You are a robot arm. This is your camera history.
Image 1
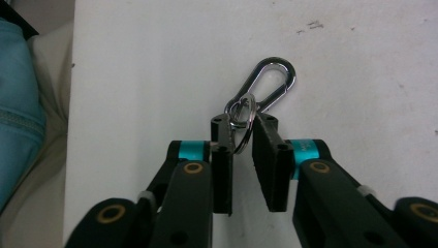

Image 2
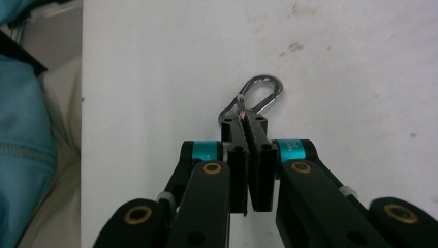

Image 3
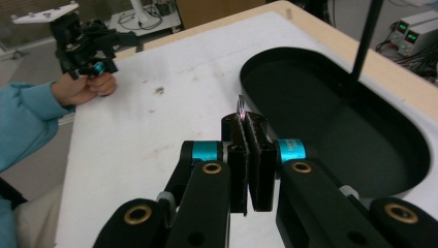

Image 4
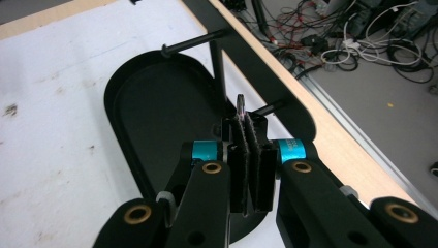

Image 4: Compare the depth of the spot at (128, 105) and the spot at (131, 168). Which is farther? The spot at (128, 105)
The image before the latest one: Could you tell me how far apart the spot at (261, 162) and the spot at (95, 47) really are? 42.1 centimeters
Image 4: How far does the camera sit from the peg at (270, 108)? 11.8 centimeters
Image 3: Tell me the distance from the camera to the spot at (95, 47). 39.6 centimeters
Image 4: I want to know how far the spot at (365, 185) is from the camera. 29.9 centimeters
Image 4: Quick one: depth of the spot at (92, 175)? 29.2 centimeters
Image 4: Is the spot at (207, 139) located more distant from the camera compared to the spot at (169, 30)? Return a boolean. False
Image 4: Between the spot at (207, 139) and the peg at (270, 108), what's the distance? 20.1 centimeters
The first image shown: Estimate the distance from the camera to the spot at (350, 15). 13.2 centimeters
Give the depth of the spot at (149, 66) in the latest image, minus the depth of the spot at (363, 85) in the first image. 25.1 centimeters
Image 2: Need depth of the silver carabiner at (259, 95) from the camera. 14.3 centimeters
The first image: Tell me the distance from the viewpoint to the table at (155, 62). 14.4 centimeters
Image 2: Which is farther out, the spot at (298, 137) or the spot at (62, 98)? The spot at (62, 98)
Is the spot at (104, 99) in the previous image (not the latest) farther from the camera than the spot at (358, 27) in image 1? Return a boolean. True
